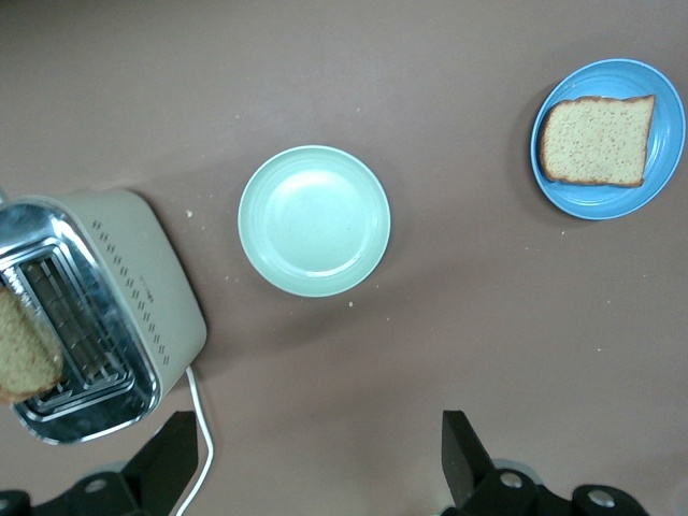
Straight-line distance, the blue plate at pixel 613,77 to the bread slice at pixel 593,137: 81 mm.
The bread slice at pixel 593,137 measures 135 mm across.
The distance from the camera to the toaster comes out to 392 mm.
